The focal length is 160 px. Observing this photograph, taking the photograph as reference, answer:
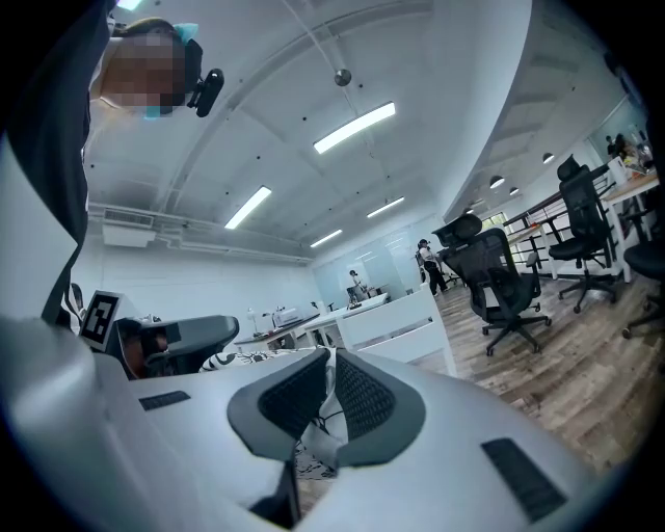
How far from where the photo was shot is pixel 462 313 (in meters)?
1.860

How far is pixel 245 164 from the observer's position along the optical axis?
2307mm

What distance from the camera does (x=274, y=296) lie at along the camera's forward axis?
4.468 metres

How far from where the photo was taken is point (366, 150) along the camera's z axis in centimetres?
297.3

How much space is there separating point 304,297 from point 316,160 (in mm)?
4273

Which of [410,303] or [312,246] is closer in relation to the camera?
[410,303]

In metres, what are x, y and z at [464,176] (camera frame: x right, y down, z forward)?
(2.820, -2.032, 2.464)

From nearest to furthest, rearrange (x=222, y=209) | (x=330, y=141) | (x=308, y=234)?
(x=330, y=141), (x=222, y=209), (x=308, y=234)

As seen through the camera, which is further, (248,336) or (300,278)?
(300,278)

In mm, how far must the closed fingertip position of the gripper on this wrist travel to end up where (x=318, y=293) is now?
6072

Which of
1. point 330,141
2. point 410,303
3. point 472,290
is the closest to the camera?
point 410,303

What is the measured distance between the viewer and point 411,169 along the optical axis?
4.054m

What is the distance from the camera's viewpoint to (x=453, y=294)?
9.833ft

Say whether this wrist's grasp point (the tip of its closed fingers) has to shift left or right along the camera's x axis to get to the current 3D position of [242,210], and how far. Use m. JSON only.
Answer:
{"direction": "left", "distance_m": 1.531}

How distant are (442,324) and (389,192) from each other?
18.414 ft

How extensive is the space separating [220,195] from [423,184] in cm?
615.8

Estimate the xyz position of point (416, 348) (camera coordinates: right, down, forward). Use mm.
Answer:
(288, 271, 476)

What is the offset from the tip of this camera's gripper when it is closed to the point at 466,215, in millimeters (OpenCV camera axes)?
(749, -362, 590)

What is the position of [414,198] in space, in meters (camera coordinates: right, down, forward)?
(2.910, -2.592, 5.003)

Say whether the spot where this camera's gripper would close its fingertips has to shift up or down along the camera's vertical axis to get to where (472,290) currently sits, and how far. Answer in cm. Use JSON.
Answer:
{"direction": "down", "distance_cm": 9.8}

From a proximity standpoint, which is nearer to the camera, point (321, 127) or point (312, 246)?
point (321, 127)

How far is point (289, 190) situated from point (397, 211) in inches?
151.00

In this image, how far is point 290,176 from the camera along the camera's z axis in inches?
120.31

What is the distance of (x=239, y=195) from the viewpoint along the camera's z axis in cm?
292.8

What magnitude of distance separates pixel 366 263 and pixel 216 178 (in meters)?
4.940

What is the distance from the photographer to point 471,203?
412.5cm

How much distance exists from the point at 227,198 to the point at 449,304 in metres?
4.978
